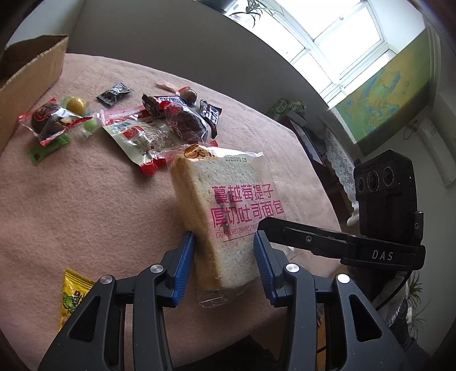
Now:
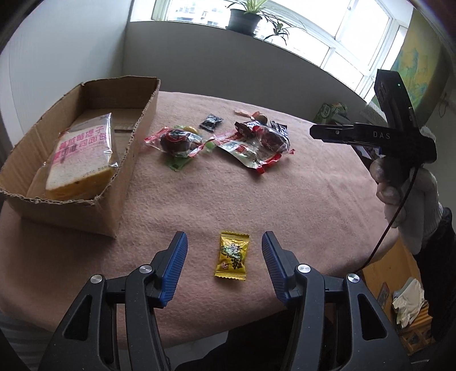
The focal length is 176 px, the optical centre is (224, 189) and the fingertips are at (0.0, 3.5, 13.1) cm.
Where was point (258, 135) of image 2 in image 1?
[168, 115]
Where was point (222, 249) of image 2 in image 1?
[63, 297]
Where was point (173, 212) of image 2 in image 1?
[17, 230]
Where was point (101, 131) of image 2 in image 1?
out of view
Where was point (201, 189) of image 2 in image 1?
[55, 195]
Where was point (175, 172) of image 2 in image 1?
[33, 166]
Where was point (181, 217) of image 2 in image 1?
[22, 239]
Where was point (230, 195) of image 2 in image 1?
[90, 208]
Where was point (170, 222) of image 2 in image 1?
[11, 244]
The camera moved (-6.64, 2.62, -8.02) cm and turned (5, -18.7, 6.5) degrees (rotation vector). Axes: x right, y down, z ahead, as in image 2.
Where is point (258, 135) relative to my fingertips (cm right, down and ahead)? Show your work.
In image 1: (168, 115)
Lens distortion: too large to triangulate
Depth: about 27.6 cm
Right of the camera: about 5.5 cm
Down from the camera: about -8.8 cm
From the fingertips = (right, down, depth) - fingertips = (5.5, -8.8, 27.6) - (0.0, 3.5, 13.1) = (5.5, -12.3, 14.5) cm
If I closed now, would that point be between the fingertips? no
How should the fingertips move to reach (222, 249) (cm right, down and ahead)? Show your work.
In image 1: (63, 297)
Lens distortion: too large to triangulate
Depth: about 15.7 cm
Right of the camera: about -0.2 cm
Down from the camera: about 5.6 cm
From the fingertips = (right, down, depth) - fingertips = (-0.2, 5.6, 15.7) - (0.0, 3.5, 13.1) = (-0.2, 2.1, 2.6) cm
If I closed now, would that point be between the fingertips? no
